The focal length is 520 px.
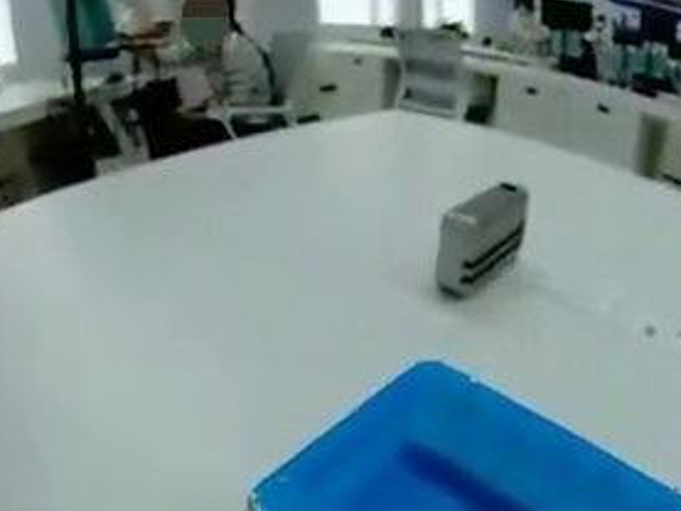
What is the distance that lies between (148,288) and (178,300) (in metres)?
0.036

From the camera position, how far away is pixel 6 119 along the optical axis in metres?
1.642

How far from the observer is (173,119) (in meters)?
2.270

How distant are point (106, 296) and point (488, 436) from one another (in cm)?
30.9

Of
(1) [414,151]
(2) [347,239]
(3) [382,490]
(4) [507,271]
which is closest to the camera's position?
(3) [382,490]

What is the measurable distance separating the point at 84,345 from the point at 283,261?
7.28 inches

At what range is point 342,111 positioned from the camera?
3.437 m

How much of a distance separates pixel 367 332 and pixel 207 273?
0.494ft

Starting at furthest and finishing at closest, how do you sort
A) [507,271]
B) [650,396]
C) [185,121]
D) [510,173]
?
1. [185,121]
2. [510,173]
3. [507,271]
4. [650,396]

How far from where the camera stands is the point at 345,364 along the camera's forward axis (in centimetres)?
32.3

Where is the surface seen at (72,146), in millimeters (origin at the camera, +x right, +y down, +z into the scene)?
(-1253, -567, 2225)

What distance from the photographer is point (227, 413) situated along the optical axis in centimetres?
27.5

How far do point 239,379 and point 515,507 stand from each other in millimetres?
176

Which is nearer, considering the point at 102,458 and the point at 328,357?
the point at 102,458

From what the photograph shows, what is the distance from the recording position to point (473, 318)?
381 millimetres

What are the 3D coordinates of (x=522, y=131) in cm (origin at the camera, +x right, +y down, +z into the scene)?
(96.6, -66.7, 257.4)

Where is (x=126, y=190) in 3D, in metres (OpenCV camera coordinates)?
(-0.269, -0.090, 0.624)

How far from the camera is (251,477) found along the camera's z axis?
23.6cm

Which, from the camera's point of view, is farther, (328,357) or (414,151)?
(414,151)

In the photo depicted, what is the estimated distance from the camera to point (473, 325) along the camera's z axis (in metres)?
0.371

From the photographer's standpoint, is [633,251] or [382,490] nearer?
[382,490]

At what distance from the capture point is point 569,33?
473.5 cm

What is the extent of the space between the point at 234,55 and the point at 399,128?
1.461m
